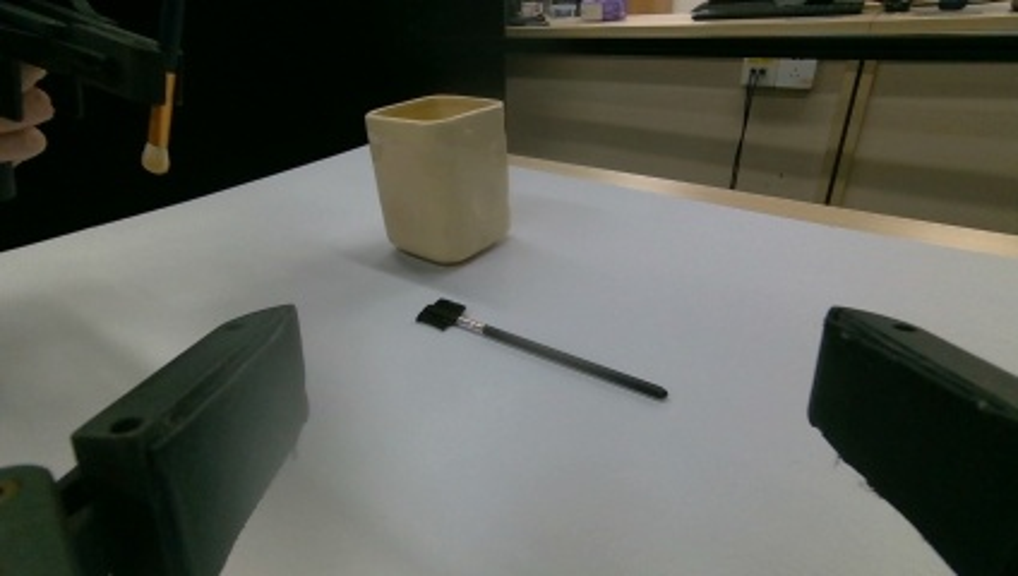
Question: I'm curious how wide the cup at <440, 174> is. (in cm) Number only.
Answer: 9.8

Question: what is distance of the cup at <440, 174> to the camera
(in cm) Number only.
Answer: 35.7

